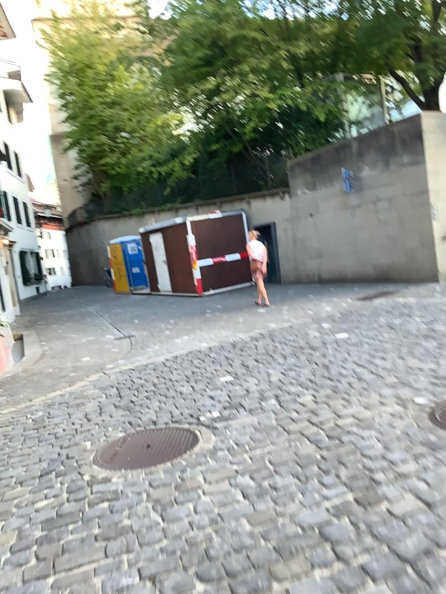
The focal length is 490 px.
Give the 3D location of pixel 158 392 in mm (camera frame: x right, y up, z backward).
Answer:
(-620, -986, -4758)

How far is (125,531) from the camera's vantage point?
2338mm

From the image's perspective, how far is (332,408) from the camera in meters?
3.60

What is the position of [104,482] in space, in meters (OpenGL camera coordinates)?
(-0.69, -1.13, -2.90)

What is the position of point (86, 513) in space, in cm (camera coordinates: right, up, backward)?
(-71, -117, -258)

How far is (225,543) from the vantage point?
212 cm

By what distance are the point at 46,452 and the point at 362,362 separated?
9.55 ft

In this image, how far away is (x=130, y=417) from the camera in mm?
4094

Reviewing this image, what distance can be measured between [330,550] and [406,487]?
1.95 feet

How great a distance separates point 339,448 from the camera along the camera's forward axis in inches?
114

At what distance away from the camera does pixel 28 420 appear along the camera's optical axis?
448 cm

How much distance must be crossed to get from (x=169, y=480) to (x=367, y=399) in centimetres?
167

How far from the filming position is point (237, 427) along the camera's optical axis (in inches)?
138

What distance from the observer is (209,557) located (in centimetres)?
204

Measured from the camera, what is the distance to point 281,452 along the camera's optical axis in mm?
2955
